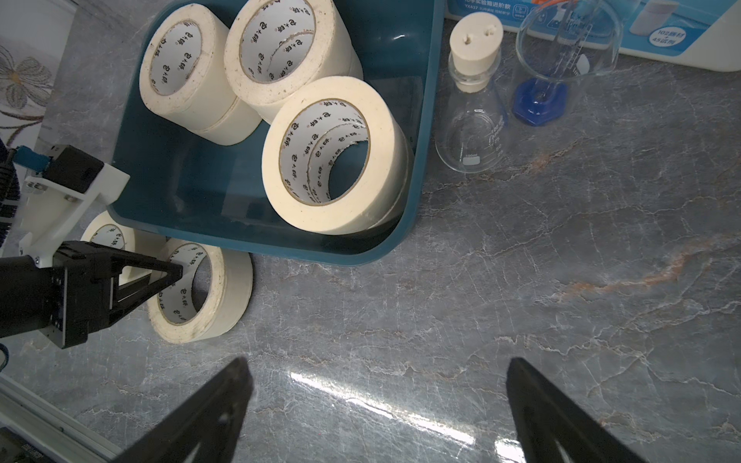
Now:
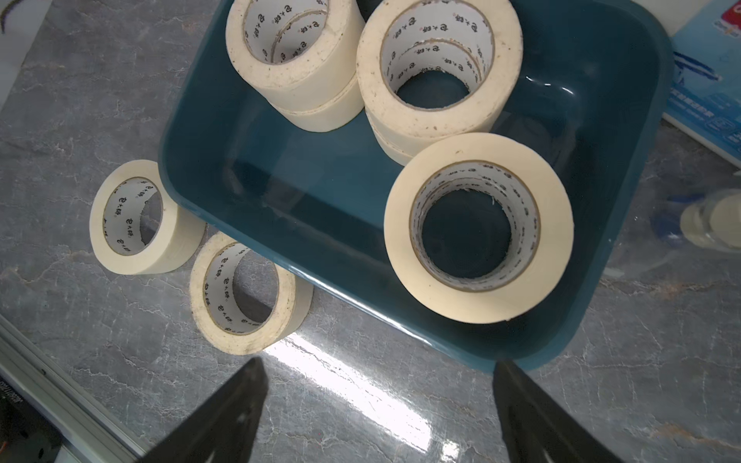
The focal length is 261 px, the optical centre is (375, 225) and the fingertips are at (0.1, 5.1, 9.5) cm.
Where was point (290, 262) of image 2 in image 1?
[212, 237]
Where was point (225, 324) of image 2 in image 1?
[177, 321]
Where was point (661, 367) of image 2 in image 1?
[552, 233]
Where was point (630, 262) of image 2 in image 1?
[502, 153]
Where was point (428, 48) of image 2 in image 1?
[293, 44]
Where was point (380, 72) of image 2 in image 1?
[242, 68]
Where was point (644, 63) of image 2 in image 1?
out of view
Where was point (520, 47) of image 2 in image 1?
[332, 9]
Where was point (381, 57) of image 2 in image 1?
[241, 57]
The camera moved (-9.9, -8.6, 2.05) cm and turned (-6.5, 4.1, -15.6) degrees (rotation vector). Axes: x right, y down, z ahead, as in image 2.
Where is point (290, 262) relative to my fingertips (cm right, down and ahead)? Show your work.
Match in image 1: (212, 237)
Lens distortion: small
Corrected for the turn = (212, 237) rotated by (6.5, -4.1, 15.6) degrees = (190, 158)
Parallax in y = 158 - 262 = -104 px
Pixels from centre = 158 - 225 = -67 px
Depth = (focal length × move down - pixels from centre × move ahead) / parallax = (261 × (-8.6) - (-67) × 2.05) / (-104) = (-2244.6 - (-137.35)) / (-104) = -2107.25 / (-104) = 20.3 cm
Right of the camera ≈ -6.6 cm
Down from the camera ≈ 2.7 cm
From the fingertips = (right, down, depth) - fingertips = (-6.6, 2.7, 20.3) - (0.1, 5.1, 9.5) = (-6.7, -2.4, 10.8) cm
Would closing now pinch that exact spot? no
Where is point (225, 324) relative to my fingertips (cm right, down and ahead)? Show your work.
Match in image 1: (177, 321)
Lens distortion: small
Corrected for the turn = (177, 321) rotated by (6.5, -4.1, 15.6) degrees = (136, 233)
Parallax in y = 233 - 324 = -91 px
Pixels from centre = 233 - 225 = 8 px
Depth = (focal length × move down - pixels from centre × move ahead) / parallax = (261 × (-8.6) - 8 × 2.05) / (-91) = (-2244.6 - 16.4) / (-91) = -2261 / (-91) = 24.8 cm
Right of the camera ≈ -14.3 cm
Down from the camera ≈ 8.8 cm
From the fingertips = (right, down, depth) - fingertips = (-14.3, 8.8, 24.8) - (0.1, 5.1, 9.5) = (-14.4, 3.7, 15.3) cm
Would closing now pinch that exact spot? no
